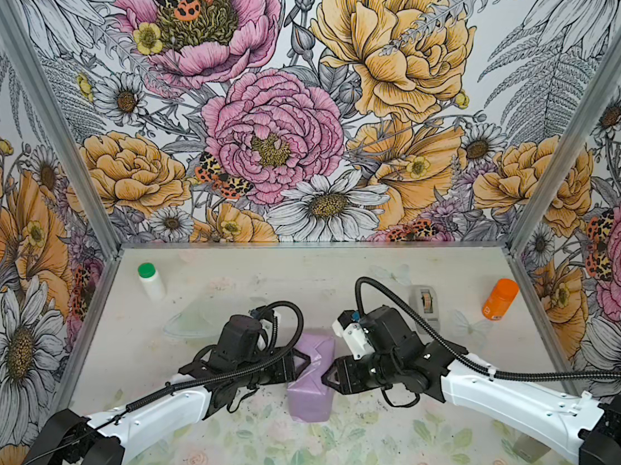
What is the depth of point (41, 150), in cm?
94.6
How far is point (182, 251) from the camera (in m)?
1.22
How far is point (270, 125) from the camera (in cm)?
100.8
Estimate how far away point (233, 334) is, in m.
0.68
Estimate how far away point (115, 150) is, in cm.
105.2
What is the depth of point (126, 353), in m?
1.02
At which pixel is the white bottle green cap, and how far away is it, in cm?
(150, 278), 105.7 cm
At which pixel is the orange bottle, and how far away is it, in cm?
(504, 291), 101.1 cm
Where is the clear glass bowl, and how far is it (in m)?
(203, 317), 1.085 m
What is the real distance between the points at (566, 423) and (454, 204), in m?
0.83
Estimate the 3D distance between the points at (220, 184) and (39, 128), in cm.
42.1
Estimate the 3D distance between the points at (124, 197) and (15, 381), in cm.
53.9
